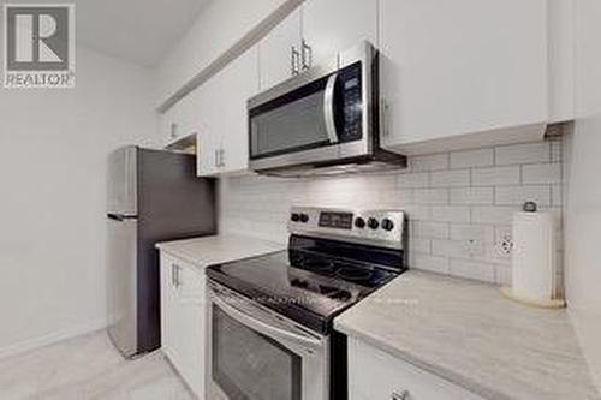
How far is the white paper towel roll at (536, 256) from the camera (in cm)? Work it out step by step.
Edge pixels: (536, 211), (536, 301)
Real size ≈ 26.5 cm
Size in the image = 301 − 211 = 90 px
Focal length ≈ 310 px
Depth = focal length × real size / size in the image = 310 × 26.5 / 90 = 91.3 cm
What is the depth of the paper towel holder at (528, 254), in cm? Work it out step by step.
Edge pixels: (535, 201), (519, 301)
Real size ≈ 29.9 cm
Size in the image = √((535 − 519)² + (301 − 201)²) = 101 px
Depth = focal length × real size / size in the image = 310 × 29.9 / 101 = 91.8 cm
